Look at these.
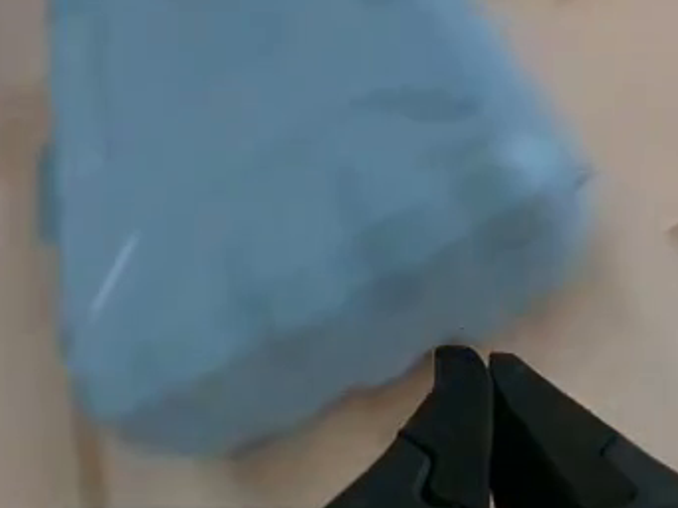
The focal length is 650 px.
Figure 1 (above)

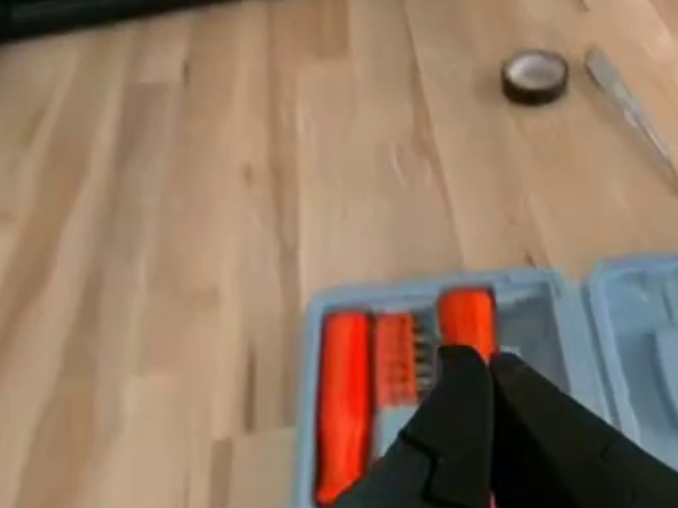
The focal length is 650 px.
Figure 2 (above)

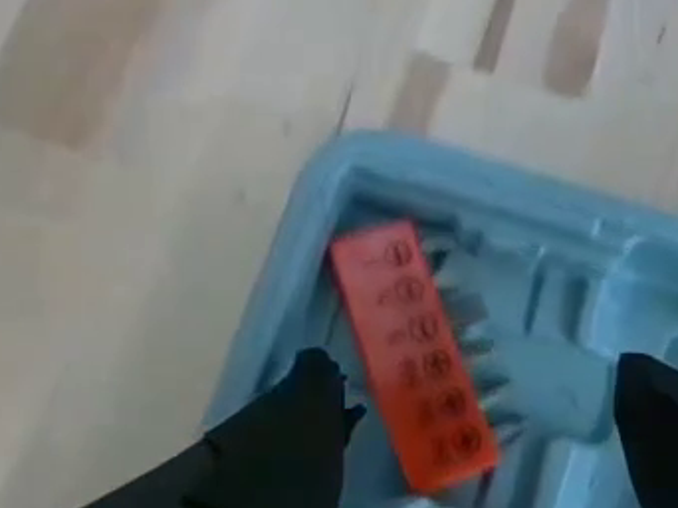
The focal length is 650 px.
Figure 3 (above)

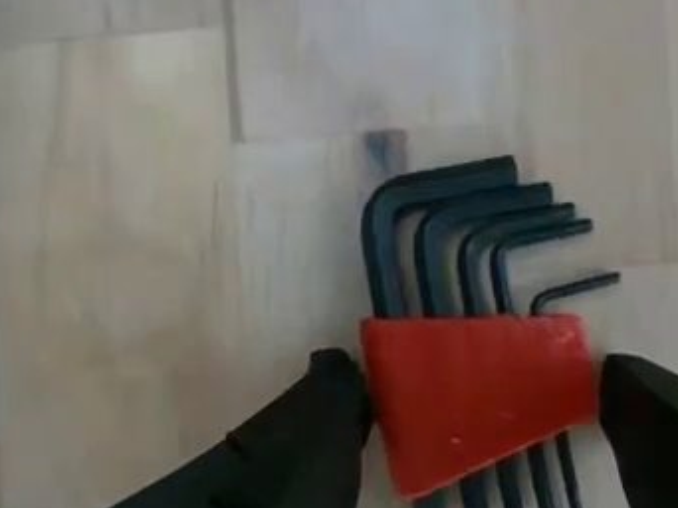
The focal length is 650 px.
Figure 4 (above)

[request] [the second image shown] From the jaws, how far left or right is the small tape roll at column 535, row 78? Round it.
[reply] 2 inches to the right
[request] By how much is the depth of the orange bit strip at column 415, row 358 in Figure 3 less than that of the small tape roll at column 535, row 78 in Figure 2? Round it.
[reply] 12 inches
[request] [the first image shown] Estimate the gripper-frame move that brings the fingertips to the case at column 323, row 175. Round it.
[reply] 1 inch to the left, 1 inch up, 2 inches forward
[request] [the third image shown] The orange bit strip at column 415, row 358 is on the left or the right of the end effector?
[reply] left
